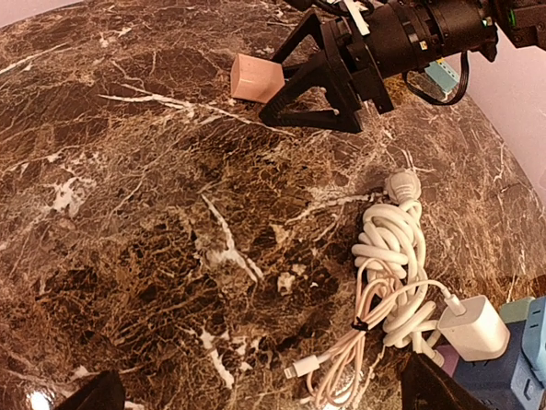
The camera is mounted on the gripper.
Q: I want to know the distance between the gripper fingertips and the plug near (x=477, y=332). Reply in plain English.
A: Measured at the fingertips, my distance to the plug near (x=477, y=332) is 6.7 inches.
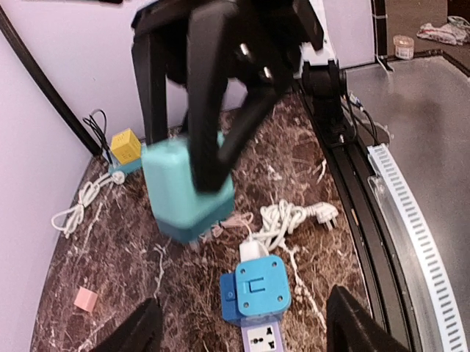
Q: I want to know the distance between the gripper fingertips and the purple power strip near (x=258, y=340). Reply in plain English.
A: Measured at the fingertips, my distance to the purple power strip near (x=258, y=340) is 9.4 inches.
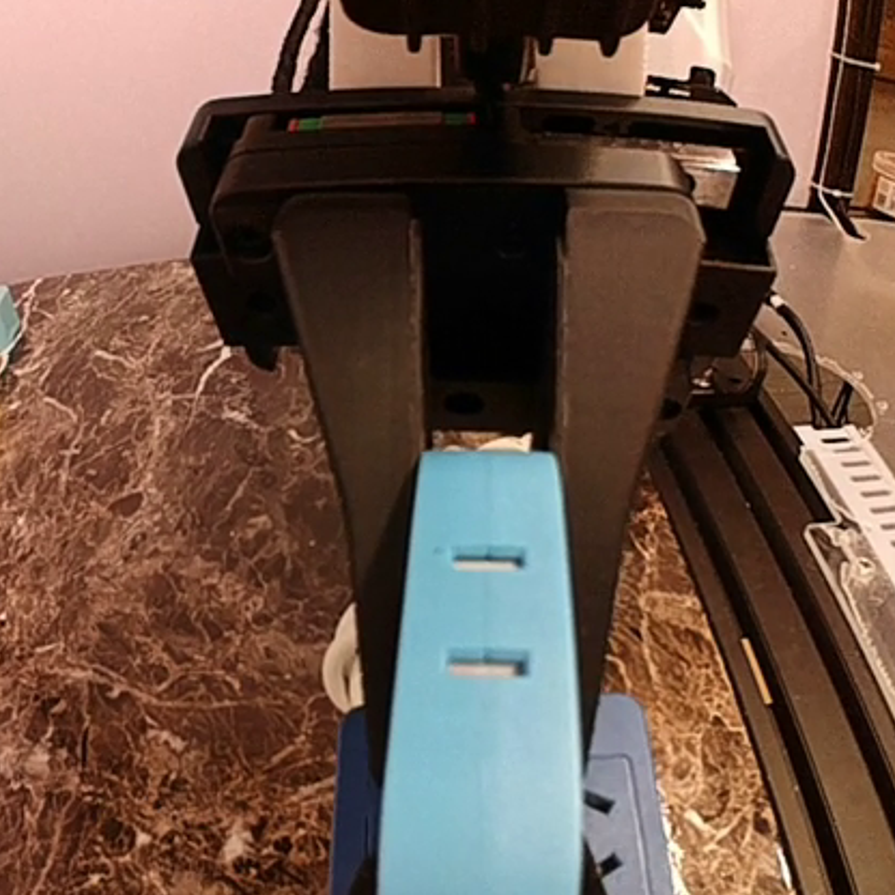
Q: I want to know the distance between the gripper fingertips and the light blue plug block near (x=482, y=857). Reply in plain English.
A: Measured at the fingertips, my distance to the light blue plug block near (x=482, y=857) is 1.8 inches.
